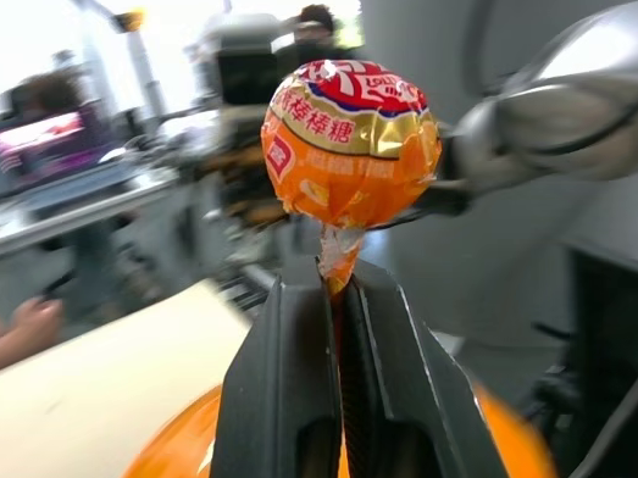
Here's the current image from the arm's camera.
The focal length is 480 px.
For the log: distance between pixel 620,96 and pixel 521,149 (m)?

0.062

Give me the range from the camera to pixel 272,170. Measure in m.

0.086

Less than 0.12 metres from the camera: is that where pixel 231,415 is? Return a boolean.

true

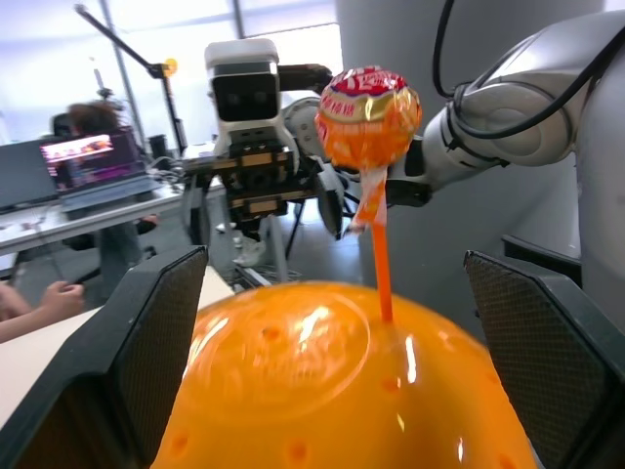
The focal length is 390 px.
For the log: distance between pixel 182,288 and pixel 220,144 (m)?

0.219

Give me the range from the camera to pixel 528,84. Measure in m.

0.259

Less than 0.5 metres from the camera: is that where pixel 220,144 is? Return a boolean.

true

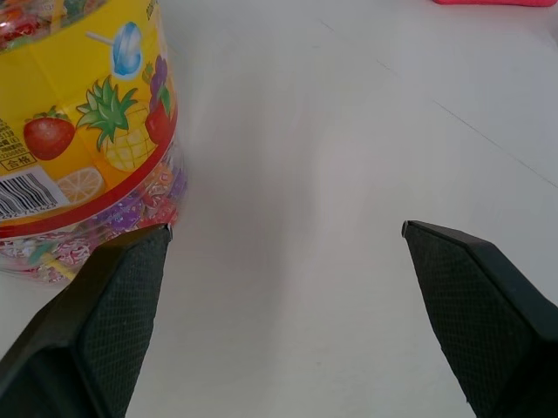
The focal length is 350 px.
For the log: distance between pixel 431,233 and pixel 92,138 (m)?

0.107

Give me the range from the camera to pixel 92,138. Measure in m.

0.113

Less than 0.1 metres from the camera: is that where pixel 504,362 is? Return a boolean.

true

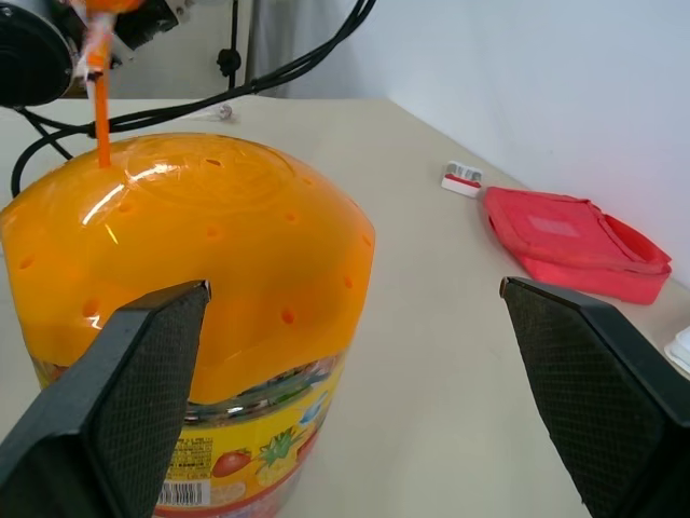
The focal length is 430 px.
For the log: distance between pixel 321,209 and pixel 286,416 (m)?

0.081

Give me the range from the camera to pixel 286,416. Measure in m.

0.163

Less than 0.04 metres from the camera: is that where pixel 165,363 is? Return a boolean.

false

